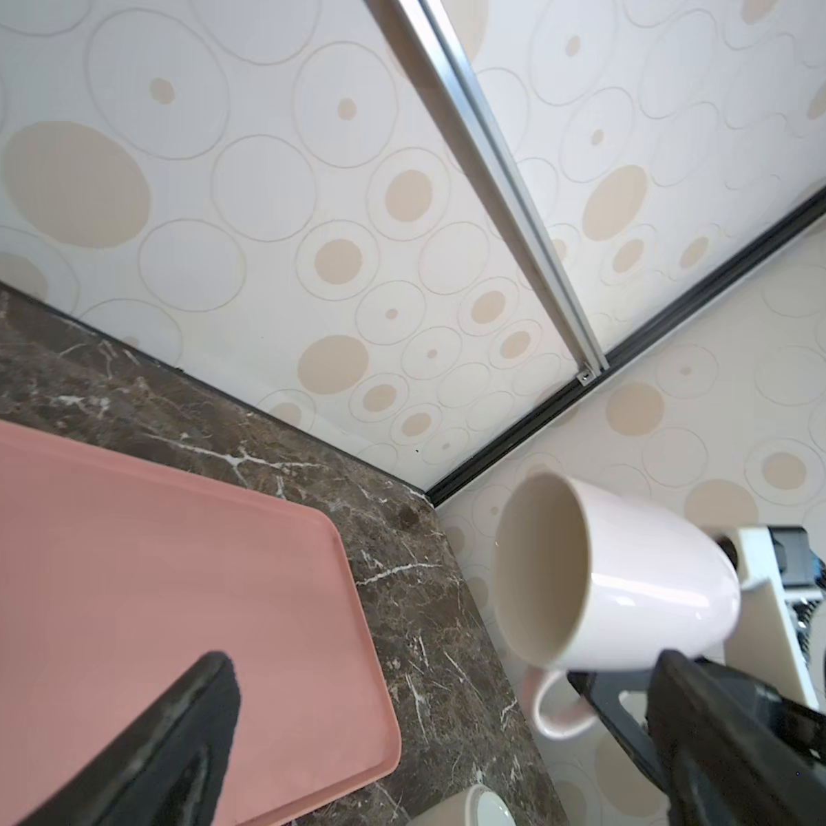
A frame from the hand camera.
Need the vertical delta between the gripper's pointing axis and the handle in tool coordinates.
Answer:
133 millimeters down
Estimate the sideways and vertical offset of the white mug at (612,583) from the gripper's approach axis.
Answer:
72 millimeters right; 54 millimeters down
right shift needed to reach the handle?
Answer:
yep
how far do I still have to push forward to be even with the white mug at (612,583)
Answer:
77 millimeters
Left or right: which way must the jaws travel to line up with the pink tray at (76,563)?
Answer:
left
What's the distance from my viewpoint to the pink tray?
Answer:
312 millimeters
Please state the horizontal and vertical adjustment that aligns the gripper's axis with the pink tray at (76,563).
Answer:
243 millimeters left; 137 millimeters down
